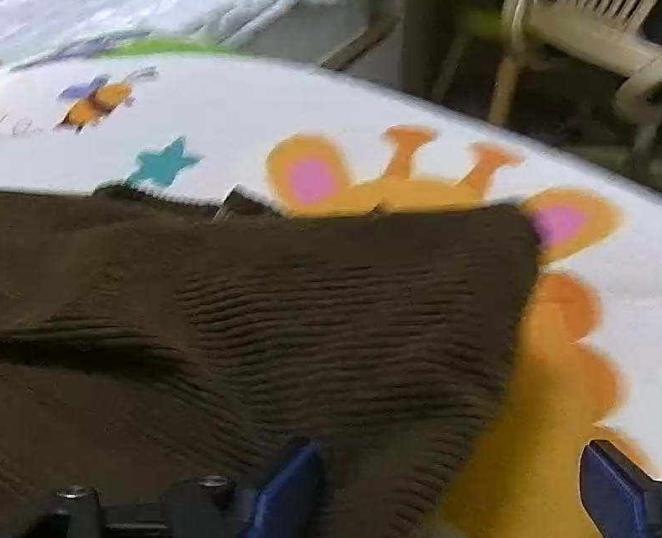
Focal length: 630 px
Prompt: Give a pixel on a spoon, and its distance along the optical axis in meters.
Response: I don't see the spoon anywhere in the frame.

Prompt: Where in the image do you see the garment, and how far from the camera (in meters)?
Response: 207,323, 0.169 m

